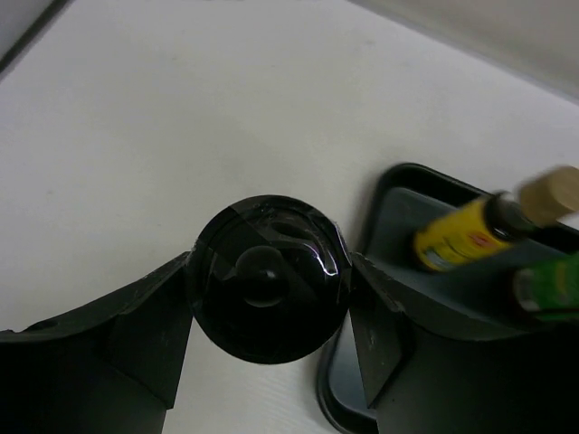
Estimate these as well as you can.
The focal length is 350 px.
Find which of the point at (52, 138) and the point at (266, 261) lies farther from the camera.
point at (52, 138)
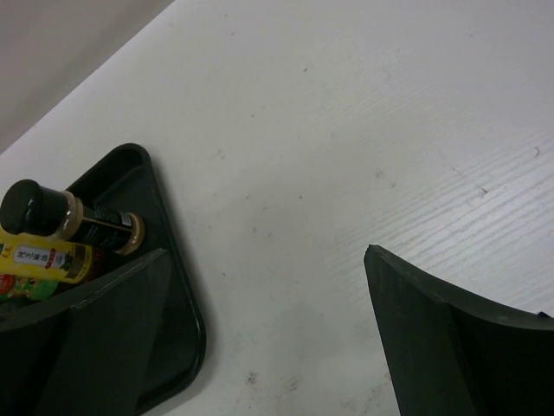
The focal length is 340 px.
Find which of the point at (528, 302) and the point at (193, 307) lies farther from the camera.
point at (193, 307)
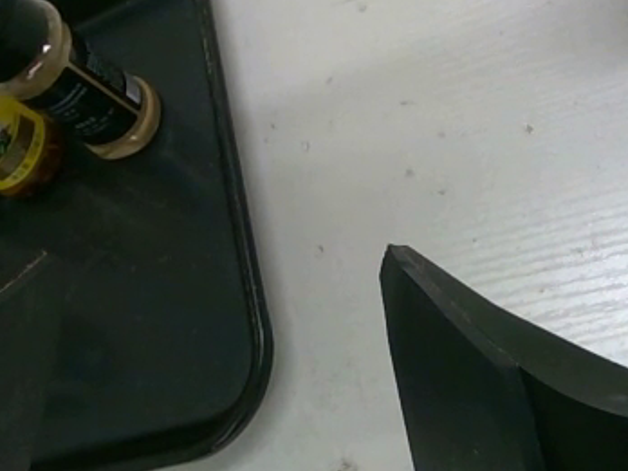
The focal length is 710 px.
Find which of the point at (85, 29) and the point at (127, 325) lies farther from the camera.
point at (85, 29)
